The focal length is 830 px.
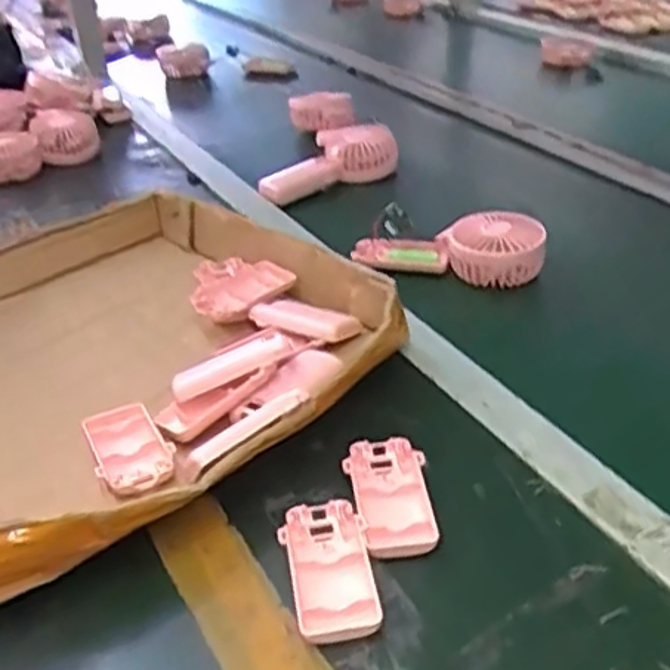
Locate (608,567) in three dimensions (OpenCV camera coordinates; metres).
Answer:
(0.161, 0.136, 0.488)

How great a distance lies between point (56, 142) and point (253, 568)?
0.860 metres

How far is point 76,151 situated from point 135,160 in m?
0.095

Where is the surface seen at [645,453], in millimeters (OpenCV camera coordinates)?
(328, 125, 881)

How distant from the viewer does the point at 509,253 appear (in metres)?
0.764

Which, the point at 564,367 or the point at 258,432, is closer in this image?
the point at 258,432

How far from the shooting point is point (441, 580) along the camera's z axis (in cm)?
48.6

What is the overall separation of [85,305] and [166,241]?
0.479 ft

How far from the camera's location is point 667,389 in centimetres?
95.5

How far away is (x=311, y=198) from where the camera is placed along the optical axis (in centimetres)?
103.6

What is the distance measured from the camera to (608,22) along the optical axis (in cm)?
164.2

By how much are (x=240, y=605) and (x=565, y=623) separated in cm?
18.4

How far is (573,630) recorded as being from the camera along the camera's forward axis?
1.476 feet

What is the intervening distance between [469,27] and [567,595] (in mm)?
1717

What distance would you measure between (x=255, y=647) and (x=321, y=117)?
2.822 ft

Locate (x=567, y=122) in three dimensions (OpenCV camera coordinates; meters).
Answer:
(0.432, -0.396, 1.559)

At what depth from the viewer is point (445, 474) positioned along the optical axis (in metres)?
0.564

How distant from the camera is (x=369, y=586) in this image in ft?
1.520

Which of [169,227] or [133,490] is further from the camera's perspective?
[169,227]

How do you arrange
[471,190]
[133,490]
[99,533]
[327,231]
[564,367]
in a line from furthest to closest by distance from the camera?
[471,190], [327,231], [564,367], [133,490], [99,533]

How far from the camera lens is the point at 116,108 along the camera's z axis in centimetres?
134.8

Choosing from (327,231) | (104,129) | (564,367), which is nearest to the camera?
(564,367)

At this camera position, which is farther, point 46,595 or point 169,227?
point 169,227
